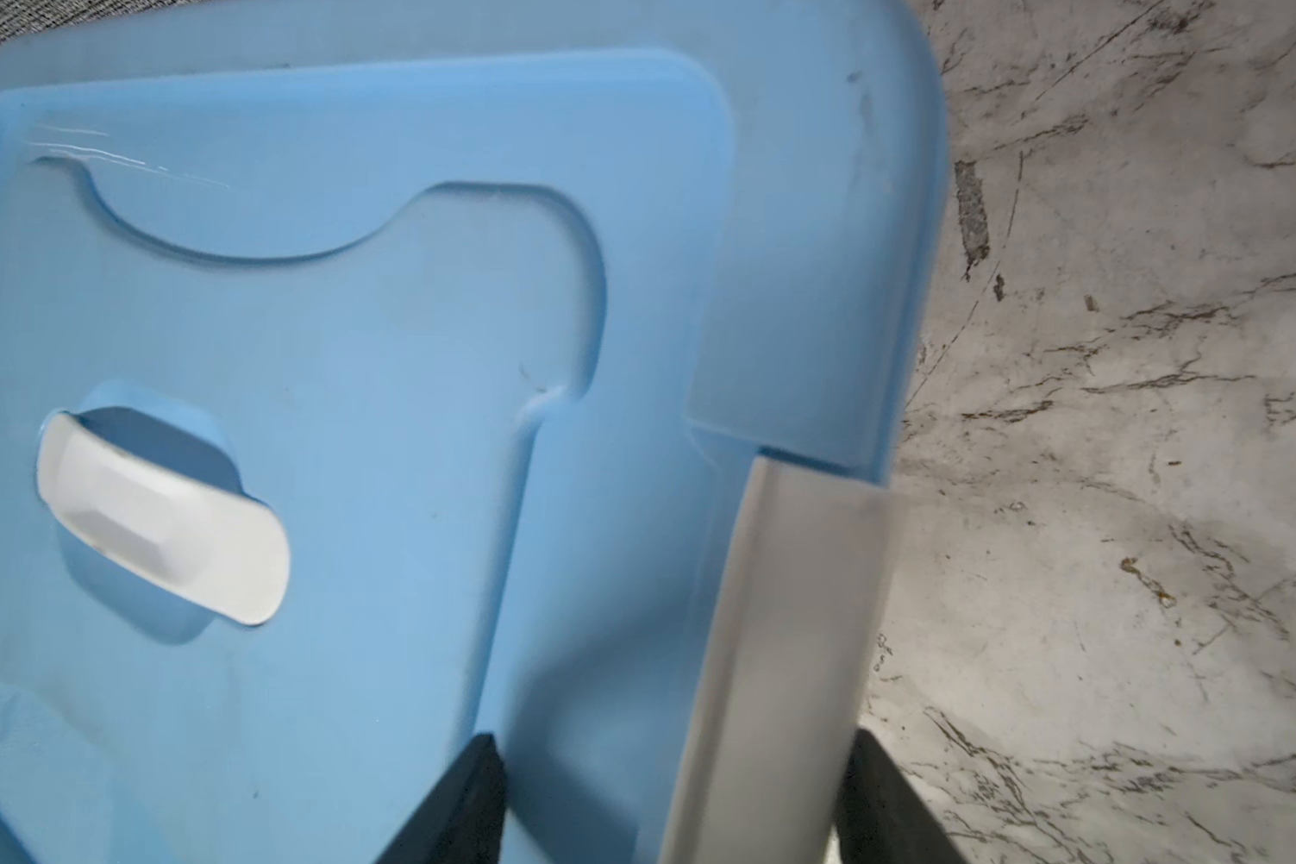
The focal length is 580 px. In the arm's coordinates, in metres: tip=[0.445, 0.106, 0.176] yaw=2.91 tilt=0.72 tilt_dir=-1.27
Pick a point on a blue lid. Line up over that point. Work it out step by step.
Blue lid: pixel (444, 251)
Where the gripper would land: (651, 771)
Offset right in the image ≈ -0.033 m
Offset up in the image ≈ 0.083 m
Image right, in the arm's axes = (cos(yaw), sin(yaw)) = (cos(2.91), sin(2.91)) = (-0.973, 0.230)
Image up, in the arm's axes = (-sin(yaw), cos(yaw)) = (-0.230, -0.973)
Move = offset right × image right + offset up × image up = -0.033 × (-0.973, 0.230) + 0.083 × (-0.230, -0.973) = (0.013, -0.088) m
Target = tip + move = (0.445, 0.106) + (0.013, -0.088) = (0.458, 0.018) m
Length of the move = √(0.013² + (-0.088)²) = 0.089 m
Lined up before moving (within 0.02 m)? 0.089 ≥ 0.02, so no
